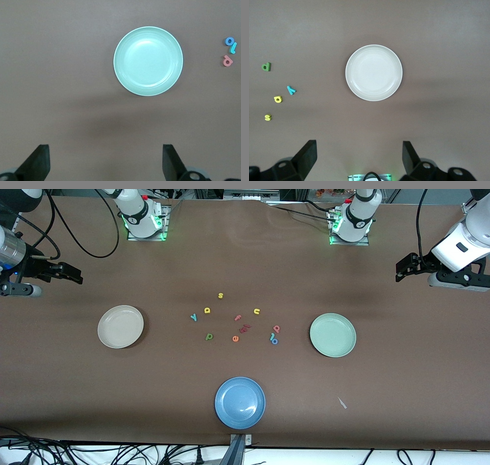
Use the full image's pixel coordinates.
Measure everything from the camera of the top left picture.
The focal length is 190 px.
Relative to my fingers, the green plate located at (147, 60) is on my right.
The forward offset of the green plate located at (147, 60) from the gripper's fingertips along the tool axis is 40.5 cm.
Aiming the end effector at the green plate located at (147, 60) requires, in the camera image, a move up.
